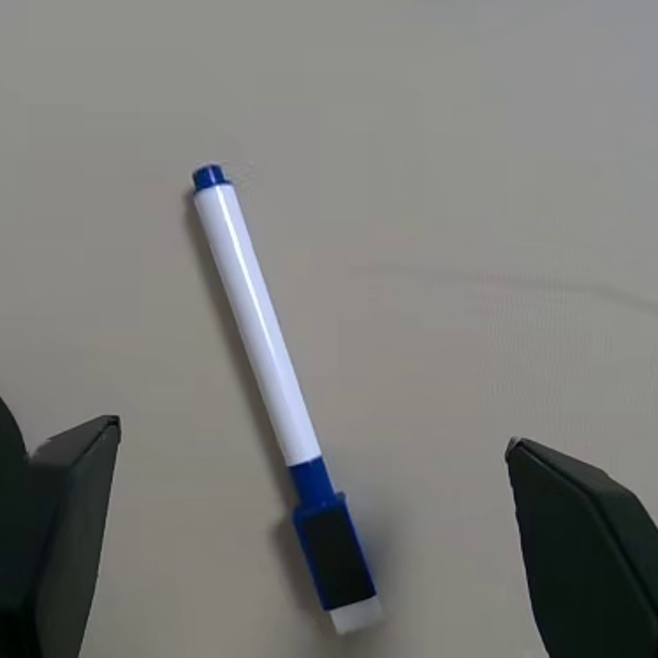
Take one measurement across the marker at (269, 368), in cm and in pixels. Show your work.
Physical span ≈ 12.0 cm
Opposite edges: (200, 167), (359, 628)
Span in the image = √((359 − 200)² + (628 − 167)²) = 488 px
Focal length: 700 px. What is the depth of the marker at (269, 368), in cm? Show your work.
Depth = focal length × physical span / span in the image = 700 × 12.0 / 488 = 17.2 cm
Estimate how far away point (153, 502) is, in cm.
18.2
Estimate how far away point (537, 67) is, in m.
0.163
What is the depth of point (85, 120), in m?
0.177
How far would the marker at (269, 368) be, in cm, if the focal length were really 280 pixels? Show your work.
Depth = focal length × physical span / span in the image = 280 × 12.0 / 488 = 6.9 cm
